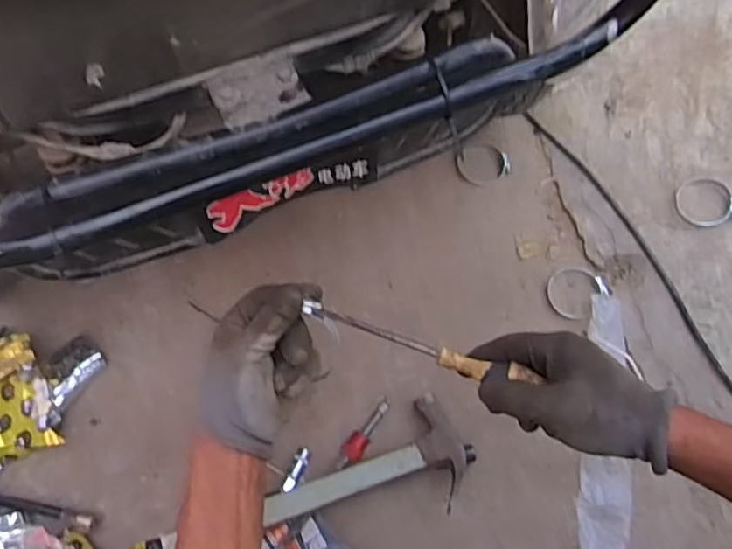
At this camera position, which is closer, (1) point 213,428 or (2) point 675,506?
(1) point 213,428

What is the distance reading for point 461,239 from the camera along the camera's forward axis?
834mm

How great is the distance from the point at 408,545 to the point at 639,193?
0.539m

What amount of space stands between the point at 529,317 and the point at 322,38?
1.457 ft

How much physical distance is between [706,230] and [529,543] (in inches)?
17.32

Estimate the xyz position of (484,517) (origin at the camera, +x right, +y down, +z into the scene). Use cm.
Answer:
(13.6, 28.1, 71.4)

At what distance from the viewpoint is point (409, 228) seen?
32.72 inches

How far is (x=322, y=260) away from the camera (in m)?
0.795

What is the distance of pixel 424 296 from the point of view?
31.69 inches

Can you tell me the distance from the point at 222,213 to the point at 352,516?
1.171 ft

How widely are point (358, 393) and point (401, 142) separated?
1.018 feet

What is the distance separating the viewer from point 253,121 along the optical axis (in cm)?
48.8

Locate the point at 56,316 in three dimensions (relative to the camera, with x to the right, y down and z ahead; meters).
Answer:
(-0.380, 0.052, 0.759)

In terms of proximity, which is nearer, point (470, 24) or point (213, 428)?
point (213, 428)

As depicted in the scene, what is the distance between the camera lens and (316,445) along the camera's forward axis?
72.7cm

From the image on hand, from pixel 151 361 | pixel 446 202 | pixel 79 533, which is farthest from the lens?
pixel 446 202

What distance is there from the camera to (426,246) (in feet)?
2.706

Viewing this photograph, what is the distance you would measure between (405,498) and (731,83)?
704 millimetres

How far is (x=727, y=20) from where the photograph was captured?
2.897 ft

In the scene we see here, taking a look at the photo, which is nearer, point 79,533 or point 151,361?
point 79,533

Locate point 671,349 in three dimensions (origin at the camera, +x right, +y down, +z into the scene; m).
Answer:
(0.383, 0.094, 0.777)

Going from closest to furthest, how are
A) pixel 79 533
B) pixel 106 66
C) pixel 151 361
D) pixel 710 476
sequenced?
pixel 710 476 → pixel 106 66 → pixel 79 533 → pixel 151 361

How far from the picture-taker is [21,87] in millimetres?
450
